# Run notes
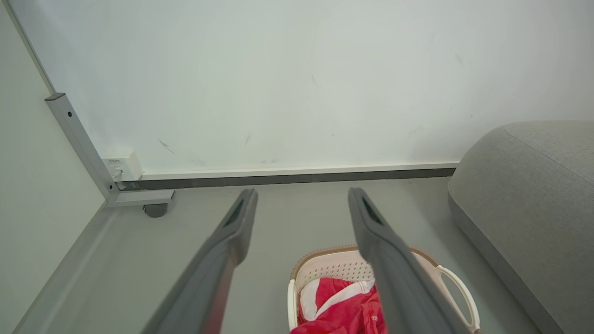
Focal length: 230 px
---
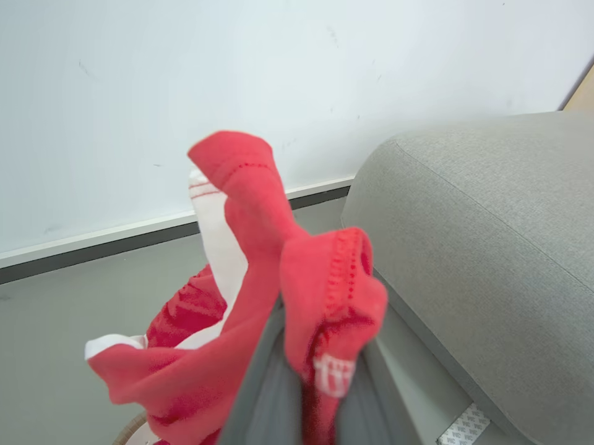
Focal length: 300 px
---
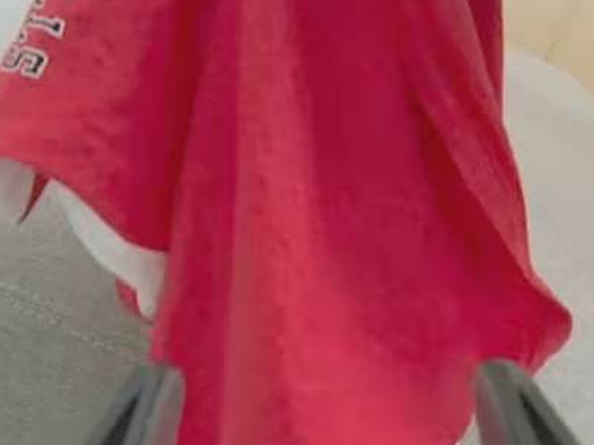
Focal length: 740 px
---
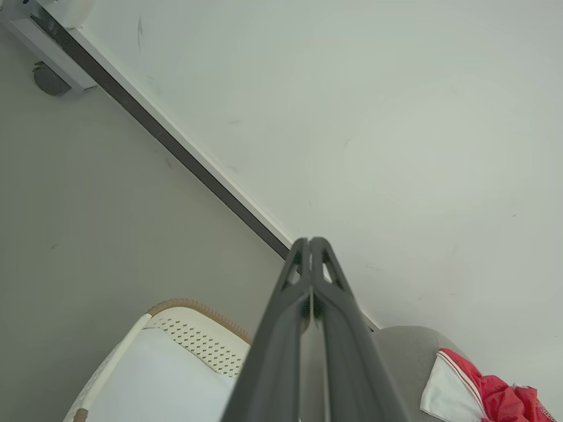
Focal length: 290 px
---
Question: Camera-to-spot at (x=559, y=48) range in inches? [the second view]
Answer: 41.6

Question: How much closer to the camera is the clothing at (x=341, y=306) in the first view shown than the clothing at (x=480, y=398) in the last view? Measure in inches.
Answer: 2.6

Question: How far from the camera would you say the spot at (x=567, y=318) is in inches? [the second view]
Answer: 13.4

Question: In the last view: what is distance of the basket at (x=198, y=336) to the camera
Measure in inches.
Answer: 18.3

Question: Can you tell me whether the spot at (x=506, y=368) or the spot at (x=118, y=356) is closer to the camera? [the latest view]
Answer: spot at (x=118, y=356)

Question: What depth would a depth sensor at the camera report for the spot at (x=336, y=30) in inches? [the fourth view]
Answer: 22.3

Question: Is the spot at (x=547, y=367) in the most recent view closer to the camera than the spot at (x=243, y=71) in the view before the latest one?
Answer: no

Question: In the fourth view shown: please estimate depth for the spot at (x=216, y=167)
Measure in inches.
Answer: 30.9

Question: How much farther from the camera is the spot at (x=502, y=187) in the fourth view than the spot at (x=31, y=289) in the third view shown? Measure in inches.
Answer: 9.5

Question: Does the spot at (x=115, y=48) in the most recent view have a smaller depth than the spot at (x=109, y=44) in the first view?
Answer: no

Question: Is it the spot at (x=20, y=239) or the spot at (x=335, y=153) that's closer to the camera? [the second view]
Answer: spot at (x=20, y=239)

